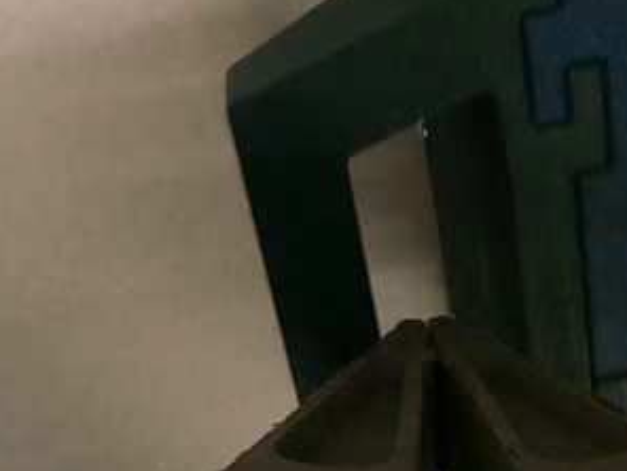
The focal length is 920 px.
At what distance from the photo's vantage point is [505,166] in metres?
0.138

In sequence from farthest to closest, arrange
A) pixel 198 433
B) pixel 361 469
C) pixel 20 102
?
pixel 198 433, pixel 20 102, pixel 361 469

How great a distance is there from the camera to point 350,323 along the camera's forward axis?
0.485ft

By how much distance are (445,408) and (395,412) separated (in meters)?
0.025

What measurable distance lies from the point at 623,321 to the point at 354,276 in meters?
0.046

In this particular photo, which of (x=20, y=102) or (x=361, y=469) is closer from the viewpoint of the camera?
(x=361, y=469)

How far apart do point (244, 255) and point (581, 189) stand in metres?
0.110

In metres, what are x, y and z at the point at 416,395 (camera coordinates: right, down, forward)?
(0.012, 0.019, 0.108)

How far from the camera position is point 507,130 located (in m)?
0.134

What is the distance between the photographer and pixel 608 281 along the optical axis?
0.147 m

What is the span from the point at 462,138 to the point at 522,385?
0.178 ft

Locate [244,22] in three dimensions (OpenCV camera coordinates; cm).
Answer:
(-1.5, -4.9, 20.8)

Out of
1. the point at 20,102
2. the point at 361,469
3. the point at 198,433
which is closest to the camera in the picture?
the point at 361,469

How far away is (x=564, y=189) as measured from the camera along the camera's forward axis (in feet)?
0.456

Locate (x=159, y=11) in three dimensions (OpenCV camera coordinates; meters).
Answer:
(-0.034, -0.050, 0.206)

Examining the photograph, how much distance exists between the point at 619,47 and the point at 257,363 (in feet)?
0.467

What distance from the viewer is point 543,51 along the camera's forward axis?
12.9cm

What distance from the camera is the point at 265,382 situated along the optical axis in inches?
9.72

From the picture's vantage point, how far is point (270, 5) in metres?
0.207

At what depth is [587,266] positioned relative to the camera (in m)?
0.145

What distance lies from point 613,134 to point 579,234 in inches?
0.67

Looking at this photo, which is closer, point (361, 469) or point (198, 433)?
point (361, 469)
